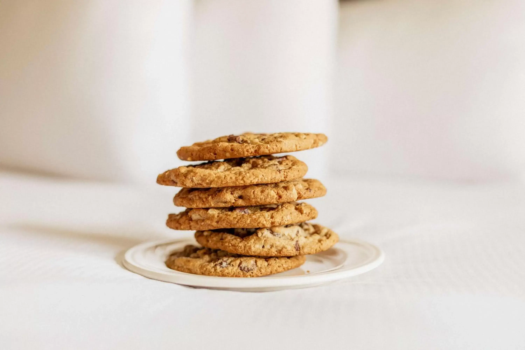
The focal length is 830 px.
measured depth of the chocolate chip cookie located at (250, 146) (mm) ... 482
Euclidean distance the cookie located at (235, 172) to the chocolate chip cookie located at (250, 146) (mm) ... 18
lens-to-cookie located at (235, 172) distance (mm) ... 485
